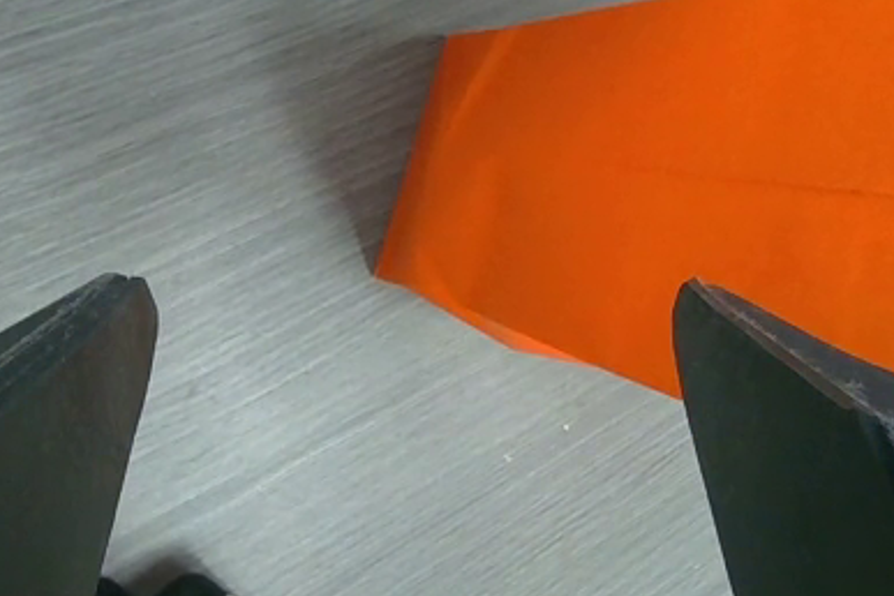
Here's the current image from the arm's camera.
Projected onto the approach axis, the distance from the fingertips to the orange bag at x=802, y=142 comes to 5.8cm.
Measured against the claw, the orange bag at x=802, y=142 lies right.
